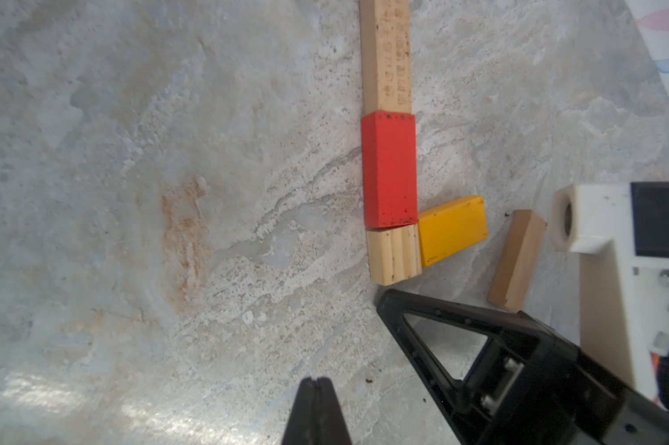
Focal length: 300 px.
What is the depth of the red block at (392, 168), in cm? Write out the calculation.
Real span ~ 3.2 cm
Edge pixels: (363, 170), (416, 168)
Span in pixels = sqrt((416 - 363)**2 + (170 - 168)**2) = 53 px
Distance from the camera = focal length * real span / span in pixels = 300 * 3.2 / 53 = 18.1 cm
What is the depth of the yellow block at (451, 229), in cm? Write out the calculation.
Real span ~ 3.2 cm
Edge pixels: (442, 204), (459, 250)
Span in pixels = sqrt((459 - 442)**2 + (250 - 204)**2) = 49 px
Distance from the camera = focal length * real span / span in pixels = 300 * 3.2 / 49 = 19.6 cm
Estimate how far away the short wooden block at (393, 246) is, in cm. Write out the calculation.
Real span ~ 3.0 cm
Edge pixels: (391, 228), (397, 281)
Span in pixels = sqrt((397 - 391)**2 + (281 - 228)**2) = 53 px
Distance from the camera = focal length * real span / span in pixels = 300 * 3.0 / 53 = 17.0 cm
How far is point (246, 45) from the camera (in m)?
0.14
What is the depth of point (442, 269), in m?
0.21
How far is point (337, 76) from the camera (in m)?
0.17
